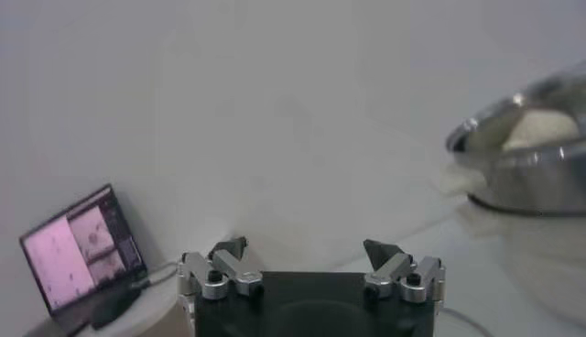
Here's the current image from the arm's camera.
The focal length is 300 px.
- Give me the depth of the spot at 413,208. No need to be exact. Spell it out.
- Sixty-nine centimetres.
- depth of the steamer at 526,173
No need to be exact. Spell it out.
- Twenty-eight centimetres.
- Find the distance between the steamer at 526,173 and the spot at 96,187. No need to be exact. Spell it out.
- Ninety-eight centimetres.
- The spot at 96,187 and the spot at 168,301: which one is nearer to the camera?
- The spot at 168,301.
